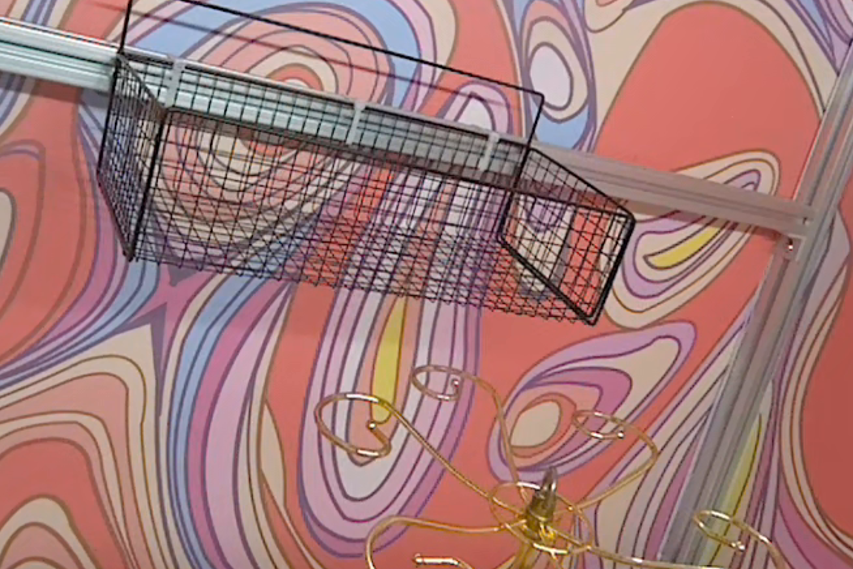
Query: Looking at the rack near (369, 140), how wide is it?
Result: 204 millimeters
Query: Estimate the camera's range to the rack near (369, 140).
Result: 716 millimeters
